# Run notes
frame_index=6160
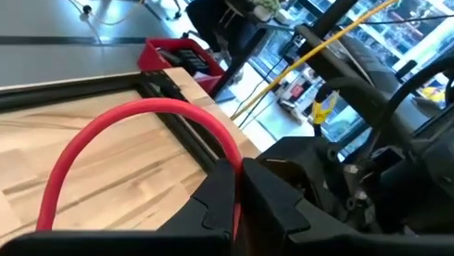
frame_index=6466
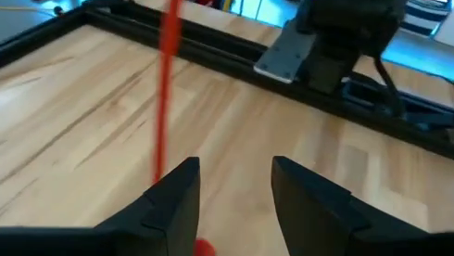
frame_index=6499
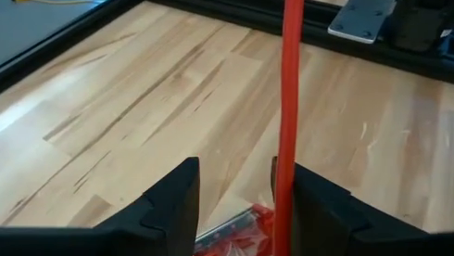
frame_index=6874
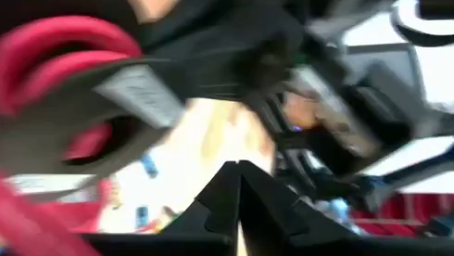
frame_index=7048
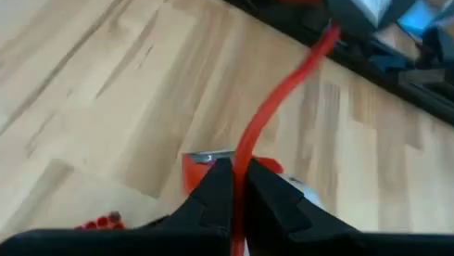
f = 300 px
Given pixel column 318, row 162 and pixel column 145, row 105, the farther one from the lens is pixel column 318, row 162.
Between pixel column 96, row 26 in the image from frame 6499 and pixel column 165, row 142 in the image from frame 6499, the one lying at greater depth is pixel column 96, row 26 in the image from frame 6499.
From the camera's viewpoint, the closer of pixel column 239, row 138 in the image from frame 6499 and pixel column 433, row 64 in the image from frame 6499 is pixel column 239, row 138 in the image from frame 6499.
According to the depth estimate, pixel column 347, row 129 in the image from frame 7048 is 37 centimeters from the camera.
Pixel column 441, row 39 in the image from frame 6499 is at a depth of 32 centimeters.
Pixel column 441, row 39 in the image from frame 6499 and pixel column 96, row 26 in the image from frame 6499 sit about 41 centimeters from each other.
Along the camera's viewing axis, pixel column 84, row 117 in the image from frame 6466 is 31 centimeters out.
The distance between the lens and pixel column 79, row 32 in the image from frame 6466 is 43 centimeters.
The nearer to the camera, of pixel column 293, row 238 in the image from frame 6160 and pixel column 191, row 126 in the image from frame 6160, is pixel column 293, row 238 in the image from frame 6160.
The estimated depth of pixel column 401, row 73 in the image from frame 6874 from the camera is 130 centimeters.
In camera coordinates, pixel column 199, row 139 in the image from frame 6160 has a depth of 52 centimeters.
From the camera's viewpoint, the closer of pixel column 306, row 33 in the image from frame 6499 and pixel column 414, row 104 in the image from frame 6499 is pixel column 414, row 104 in the image from frame 6499.
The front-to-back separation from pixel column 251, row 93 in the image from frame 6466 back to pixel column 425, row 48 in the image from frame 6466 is 215 centimeters.
